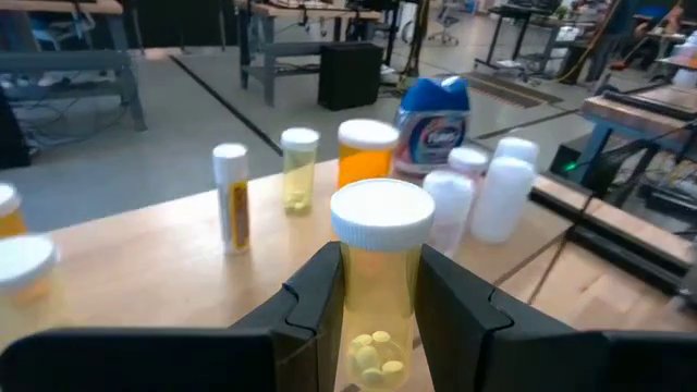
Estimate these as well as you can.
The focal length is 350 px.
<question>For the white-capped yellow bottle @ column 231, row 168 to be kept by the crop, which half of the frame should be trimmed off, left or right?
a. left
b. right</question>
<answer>b.</answer>
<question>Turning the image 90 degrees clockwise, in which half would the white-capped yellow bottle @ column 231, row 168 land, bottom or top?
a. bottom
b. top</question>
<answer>b.</answer>
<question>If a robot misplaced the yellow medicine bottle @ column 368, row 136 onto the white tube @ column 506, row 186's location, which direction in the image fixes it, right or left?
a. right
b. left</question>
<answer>b.</answer>
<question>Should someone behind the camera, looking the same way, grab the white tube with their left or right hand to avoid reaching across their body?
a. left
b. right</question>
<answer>b.</answer>
